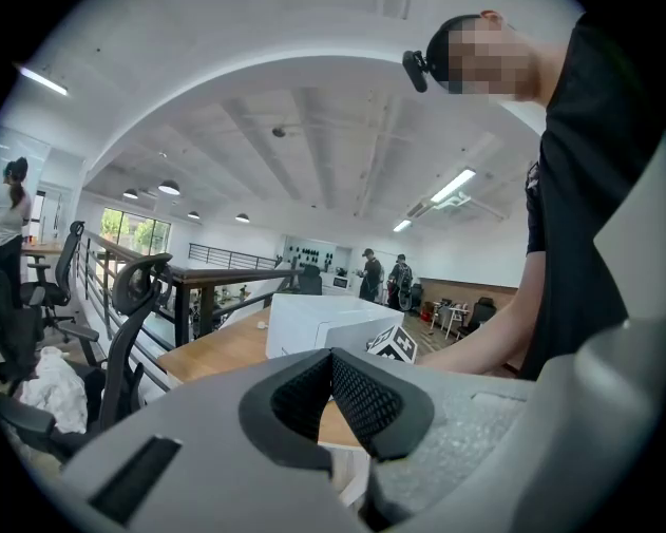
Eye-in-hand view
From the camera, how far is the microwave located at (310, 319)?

I'd estimate 15.2 inches.

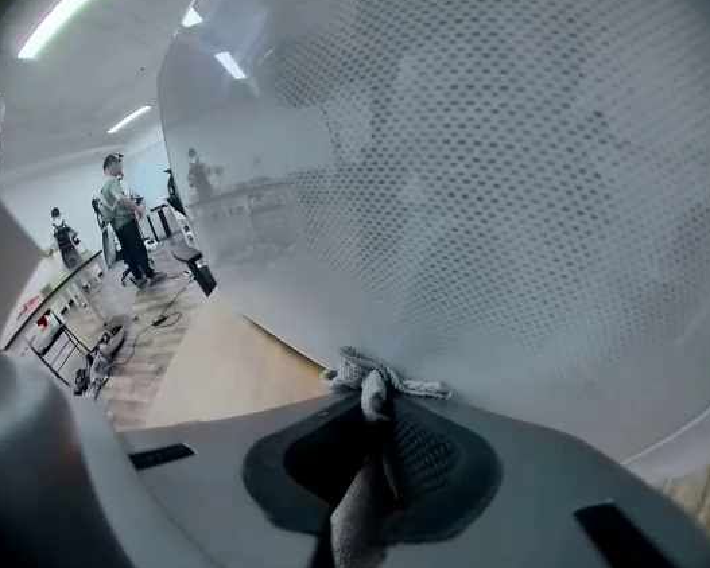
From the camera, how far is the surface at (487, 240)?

I'd estimate 2.5 inches.

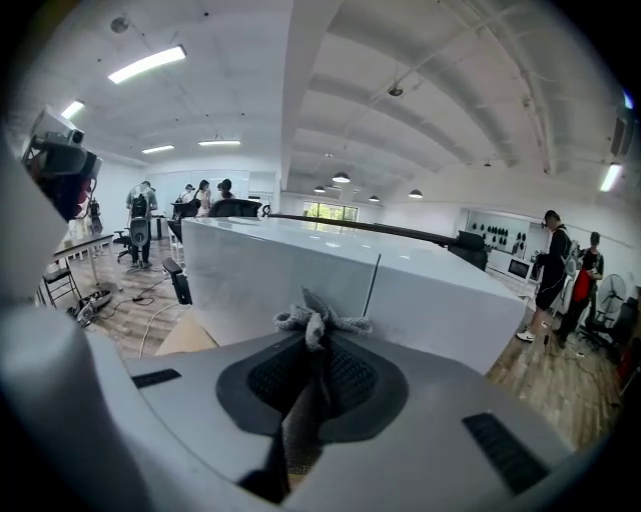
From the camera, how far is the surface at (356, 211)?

I'd estimate 253.9 inches.

